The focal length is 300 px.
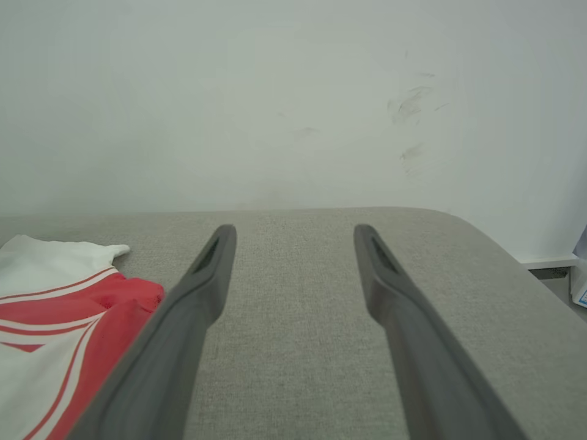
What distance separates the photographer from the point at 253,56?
49.2 centimetres

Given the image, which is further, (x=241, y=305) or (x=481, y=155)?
(x=481, y=155)

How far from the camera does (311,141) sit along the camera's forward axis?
1.880 ft

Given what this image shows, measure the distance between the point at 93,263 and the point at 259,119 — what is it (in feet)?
1.21

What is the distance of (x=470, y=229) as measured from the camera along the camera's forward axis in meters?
0.40

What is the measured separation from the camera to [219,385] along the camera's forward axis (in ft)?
0.65

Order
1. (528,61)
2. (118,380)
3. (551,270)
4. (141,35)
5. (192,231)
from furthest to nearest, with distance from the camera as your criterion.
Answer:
(551,270)
(528,61)
(141,35)
(192,231)
(118,380)

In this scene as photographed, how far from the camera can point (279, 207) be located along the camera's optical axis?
0.64 metres

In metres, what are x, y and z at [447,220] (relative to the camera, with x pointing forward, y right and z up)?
(0.419, 0.217, 0.000)

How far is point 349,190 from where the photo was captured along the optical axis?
2.077 ft

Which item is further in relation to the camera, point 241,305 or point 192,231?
point 192,231

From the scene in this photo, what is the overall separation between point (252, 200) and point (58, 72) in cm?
39.8

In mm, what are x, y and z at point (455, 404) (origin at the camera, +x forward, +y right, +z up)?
(54, 30, -34)

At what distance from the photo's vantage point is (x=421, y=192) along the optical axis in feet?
2.12

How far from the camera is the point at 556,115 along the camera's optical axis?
0.58 m

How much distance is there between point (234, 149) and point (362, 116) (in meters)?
0.25

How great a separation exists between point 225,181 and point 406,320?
56.4 centimetres

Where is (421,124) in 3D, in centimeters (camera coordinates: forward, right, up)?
(57.2, 24.7, 18.6)

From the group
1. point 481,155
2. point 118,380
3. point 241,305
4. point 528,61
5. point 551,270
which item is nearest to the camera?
point 118,380

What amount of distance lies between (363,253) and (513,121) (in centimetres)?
67.6

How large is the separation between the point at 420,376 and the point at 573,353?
26.8 cm

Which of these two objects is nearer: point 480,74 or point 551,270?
point 480,74

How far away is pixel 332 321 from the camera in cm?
24.8
